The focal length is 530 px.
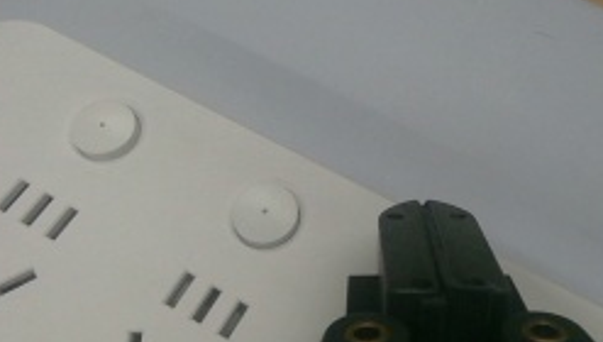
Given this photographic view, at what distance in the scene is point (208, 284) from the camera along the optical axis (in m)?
0.108

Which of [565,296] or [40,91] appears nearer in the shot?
[565,296]

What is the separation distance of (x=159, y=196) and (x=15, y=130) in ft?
0.119

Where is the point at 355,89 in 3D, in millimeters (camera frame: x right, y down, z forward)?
(17, -25, 168)

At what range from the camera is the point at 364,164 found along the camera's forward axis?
0.156 metres

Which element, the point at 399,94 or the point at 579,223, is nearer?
the point at 579,223

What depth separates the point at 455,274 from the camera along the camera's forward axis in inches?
2.89

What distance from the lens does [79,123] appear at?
0.124 m

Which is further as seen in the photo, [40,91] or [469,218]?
[40,91]

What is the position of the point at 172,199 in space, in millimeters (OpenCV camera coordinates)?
(-27, 6, 117)

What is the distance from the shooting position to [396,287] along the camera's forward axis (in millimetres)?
73

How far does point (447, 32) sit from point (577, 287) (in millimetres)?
92

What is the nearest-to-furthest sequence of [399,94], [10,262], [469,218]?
[469,218] → [10,262] → [399,94]

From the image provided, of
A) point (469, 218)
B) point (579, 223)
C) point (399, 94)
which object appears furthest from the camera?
point (399, 94)

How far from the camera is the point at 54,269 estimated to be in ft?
0.362

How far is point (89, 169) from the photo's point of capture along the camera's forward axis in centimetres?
12.1

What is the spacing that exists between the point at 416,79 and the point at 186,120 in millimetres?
79

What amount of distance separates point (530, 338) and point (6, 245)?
101 millimetres

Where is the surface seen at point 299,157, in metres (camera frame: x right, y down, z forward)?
(0.000, -0.003, 0.121)

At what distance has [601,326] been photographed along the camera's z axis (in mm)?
100

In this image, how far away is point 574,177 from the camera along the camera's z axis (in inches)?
6.04

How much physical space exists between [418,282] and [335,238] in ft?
0.127
